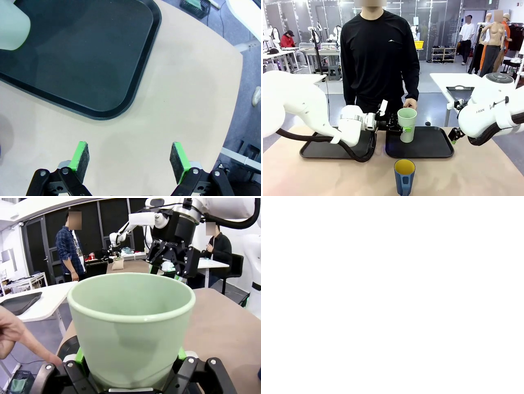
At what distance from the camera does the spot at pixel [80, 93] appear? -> about 9.7 inches
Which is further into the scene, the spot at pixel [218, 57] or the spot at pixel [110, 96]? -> the spot at pixel [218, 57]
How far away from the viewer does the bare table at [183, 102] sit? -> about 11.1 inches
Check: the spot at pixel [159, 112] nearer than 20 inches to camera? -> yep
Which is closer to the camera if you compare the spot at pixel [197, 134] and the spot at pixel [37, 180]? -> the spot at pixel [37, 180]
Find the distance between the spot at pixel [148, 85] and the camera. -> about 10.6 inches
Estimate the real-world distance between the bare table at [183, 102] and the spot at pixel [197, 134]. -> about 3.0 inches
